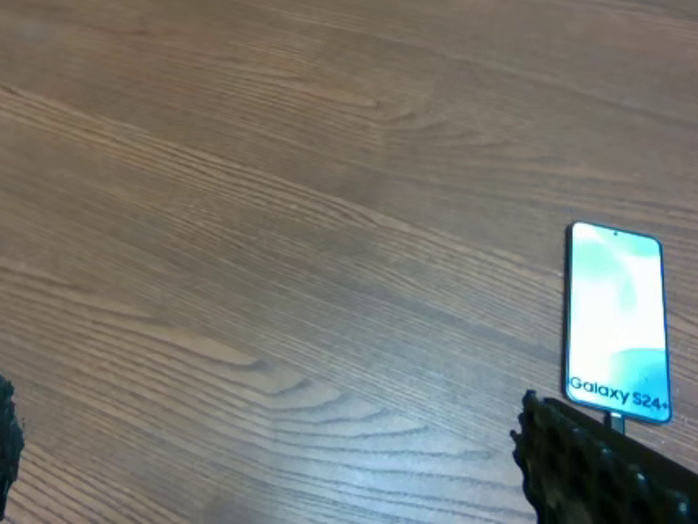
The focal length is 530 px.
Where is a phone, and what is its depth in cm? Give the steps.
Position in the image: (618, 371)
Opposite edges: (566, 322), (666, 322)
Size in the image = 666 - 566 = 100 px
Actual size ≈ 7.9 cm
Distance from the camera = focal length · actual size / size in the image = 530 · 7.9 / 100 = 41.9 cm
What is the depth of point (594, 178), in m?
0.490
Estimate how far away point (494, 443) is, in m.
0.385
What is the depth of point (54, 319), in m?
0.427
